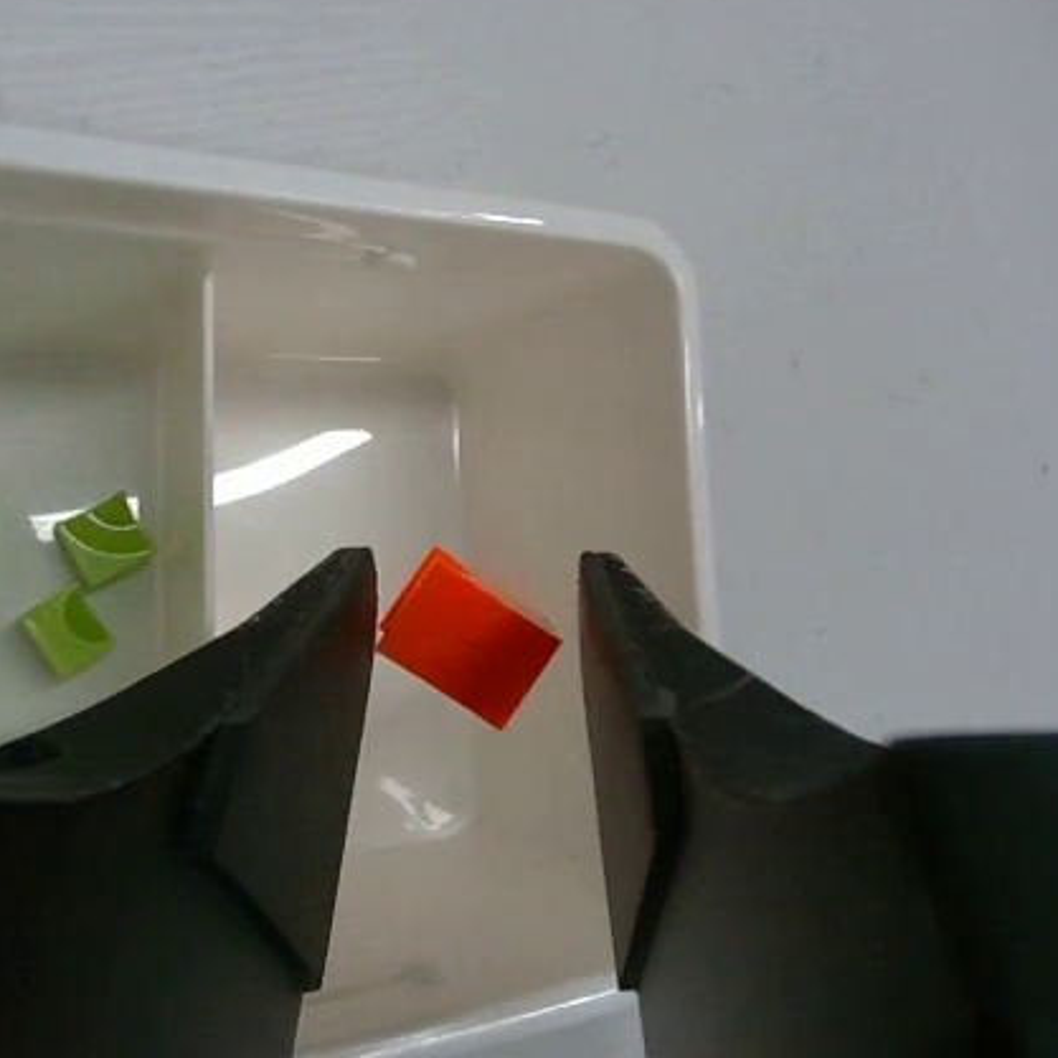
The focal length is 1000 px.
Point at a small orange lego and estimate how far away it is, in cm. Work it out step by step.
Pixel: (452, 627)
Opposite edges: (402, 595), (535, 684)
Apparent span = √((535 - 402)² + (684 - 595)²) = 160 px
Physical span ≈ 2.2 cm
Depth = focal length · physical span / apparent span = 1000 · 2.2 / 160 = 13.8 cm
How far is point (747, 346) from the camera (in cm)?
32.3
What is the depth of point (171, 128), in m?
0.252
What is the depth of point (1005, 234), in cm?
39.0
